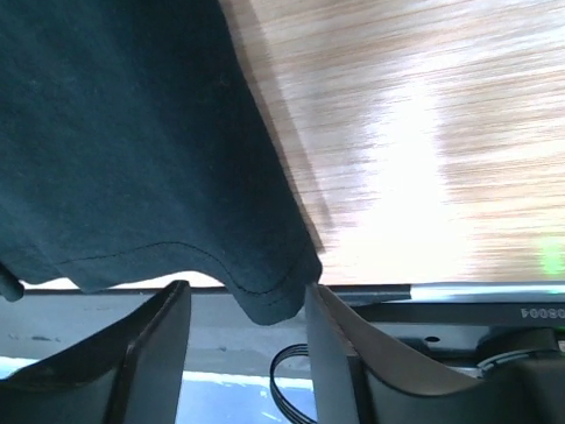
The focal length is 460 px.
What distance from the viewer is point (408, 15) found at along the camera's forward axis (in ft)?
0.33

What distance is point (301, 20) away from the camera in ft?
0.35

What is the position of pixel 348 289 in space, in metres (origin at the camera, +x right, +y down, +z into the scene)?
(0.029, 0.034, 0.201)

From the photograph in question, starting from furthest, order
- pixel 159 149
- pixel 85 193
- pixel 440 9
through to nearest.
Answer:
pixel 85 193 → pixel 159 149 → pixel 440 9

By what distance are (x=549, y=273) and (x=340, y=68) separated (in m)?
0.11

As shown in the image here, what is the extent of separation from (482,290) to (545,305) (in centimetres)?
2.4

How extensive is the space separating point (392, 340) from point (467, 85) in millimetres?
64

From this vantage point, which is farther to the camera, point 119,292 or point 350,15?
point 119,292

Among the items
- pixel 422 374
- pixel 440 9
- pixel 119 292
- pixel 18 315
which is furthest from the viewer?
pixel 18 315

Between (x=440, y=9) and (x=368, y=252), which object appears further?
(x=368, y=252)

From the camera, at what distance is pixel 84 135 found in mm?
137

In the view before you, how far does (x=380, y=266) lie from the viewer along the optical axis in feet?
0.60

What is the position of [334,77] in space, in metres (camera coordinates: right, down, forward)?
(0.013, -0.033, 0.116)

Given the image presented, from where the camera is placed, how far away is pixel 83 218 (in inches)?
6.67

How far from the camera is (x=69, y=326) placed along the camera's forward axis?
29.1 centimetres

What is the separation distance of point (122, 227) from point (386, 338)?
11.5 centimetres

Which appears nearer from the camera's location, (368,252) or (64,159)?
(64,159)

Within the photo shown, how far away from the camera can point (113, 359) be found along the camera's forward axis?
76mm

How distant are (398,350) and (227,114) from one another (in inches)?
2.78

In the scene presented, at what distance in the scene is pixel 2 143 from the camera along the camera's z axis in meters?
0.14

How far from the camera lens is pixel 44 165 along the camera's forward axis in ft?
0.49

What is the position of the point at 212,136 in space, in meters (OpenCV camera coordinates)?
(-0.019, -0.020, 0.121)

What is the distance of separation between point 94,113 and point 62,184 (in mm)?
42
